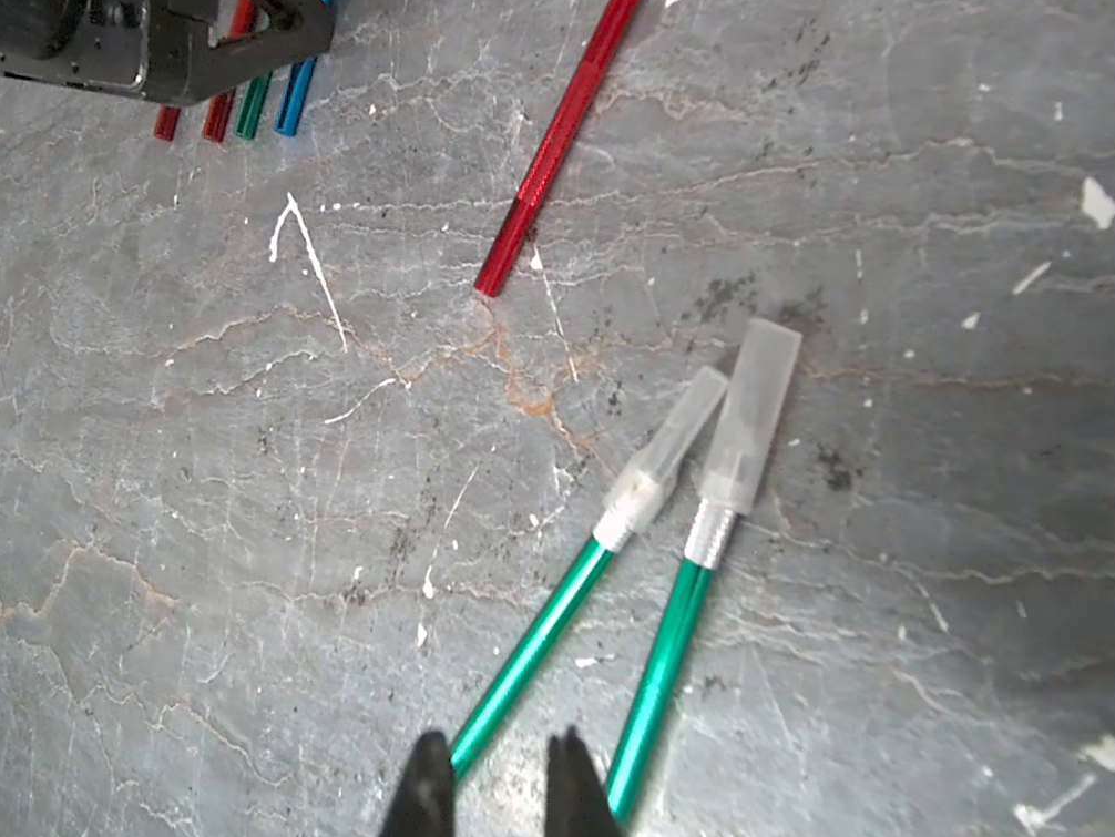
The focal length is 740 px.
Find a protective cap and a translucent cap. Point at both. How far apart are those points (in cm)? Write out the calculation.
Protective cap: at (646, 483), depth ~ 17.3 cm
Translucent cap: at (742, 437), depth ~ 16.5 cm
Difference in the image plane ~ 2.3 cm
Depth difference = 17.3 - 16.5 = 0.8 cm
Distance = sqrt(difference in the image plane**2 + depth difference**2) = sqrt(2.3**2 + 0.8**2) = 2.4 cm
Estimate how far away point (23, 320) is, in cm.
38.3
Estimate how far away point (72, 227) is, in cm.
37.2
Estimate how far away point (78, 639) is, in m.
0.31
